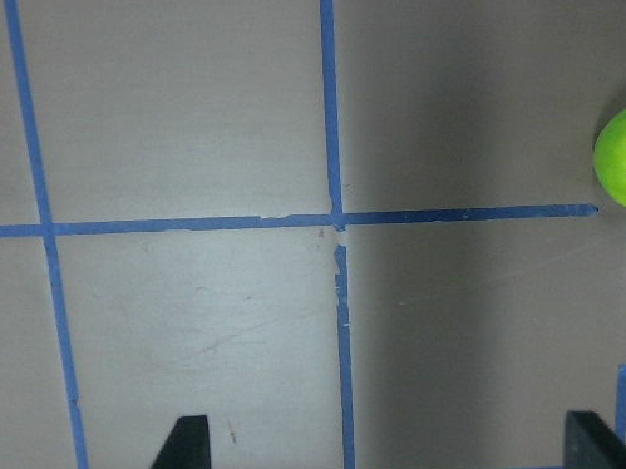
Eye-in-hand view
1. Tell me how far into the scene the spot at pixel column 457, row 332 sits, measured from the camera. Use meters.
0.493
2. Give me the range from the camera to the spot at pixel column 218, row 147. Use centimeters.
46.6
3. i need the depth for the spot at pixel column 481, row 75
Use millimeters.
443
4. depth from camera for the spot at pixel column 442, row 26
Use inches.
17.2
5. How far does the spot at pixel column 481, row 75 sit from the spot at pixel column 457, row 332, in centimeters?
21.3
